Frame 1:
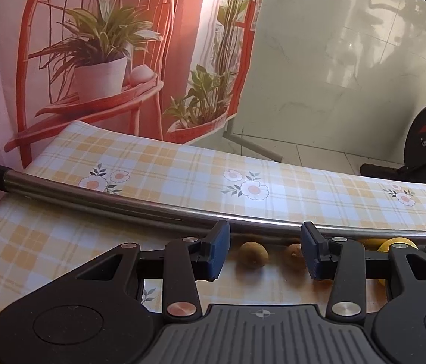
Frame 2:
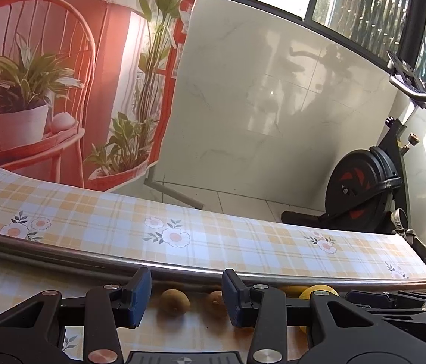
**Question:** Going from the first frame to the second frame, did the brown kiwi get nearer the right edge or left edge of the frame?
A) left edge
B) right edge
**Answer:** A

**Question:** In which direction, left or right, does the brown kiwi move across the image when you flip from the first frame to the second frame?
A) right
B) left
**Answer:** B

